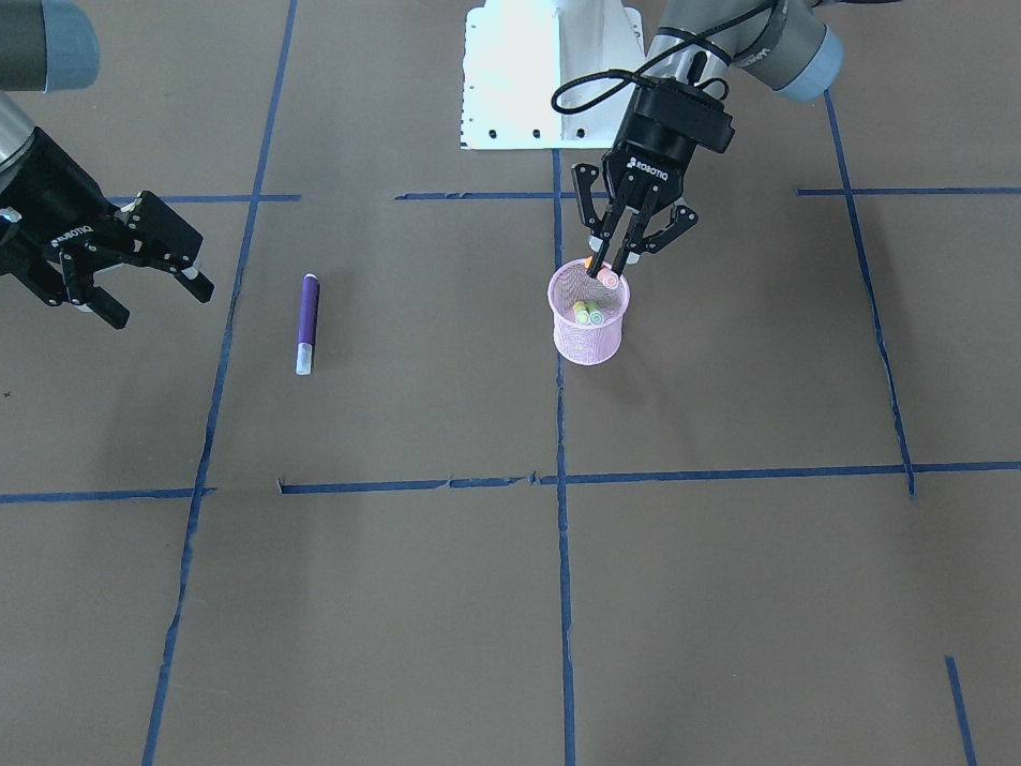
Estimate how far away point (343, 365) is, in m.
0.880
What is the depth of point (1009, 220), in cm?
101.3
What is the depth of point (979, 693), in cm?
75.8
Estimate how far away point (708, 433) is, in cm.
86.5
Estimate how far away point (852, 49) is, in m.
1.132
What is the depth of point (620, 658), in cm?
75.9
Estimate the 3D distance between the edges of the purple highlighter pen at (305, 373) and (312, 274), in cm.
12.9
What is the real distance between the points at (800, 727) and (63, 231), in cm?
78.1
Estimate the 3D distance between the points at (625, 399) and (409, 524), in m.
0.282
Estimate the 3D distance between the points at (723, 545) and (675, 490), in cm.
8.1
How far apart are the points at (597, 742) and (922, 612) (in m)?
0.368
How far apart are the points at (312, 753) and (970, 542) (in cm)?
71.8
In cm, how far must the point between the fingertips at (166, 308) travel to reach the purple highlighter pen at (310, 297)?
23.9
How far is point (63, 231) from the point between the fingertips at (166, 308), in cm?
11.7
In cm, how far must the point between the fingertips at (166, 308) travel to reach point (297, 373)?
20.9
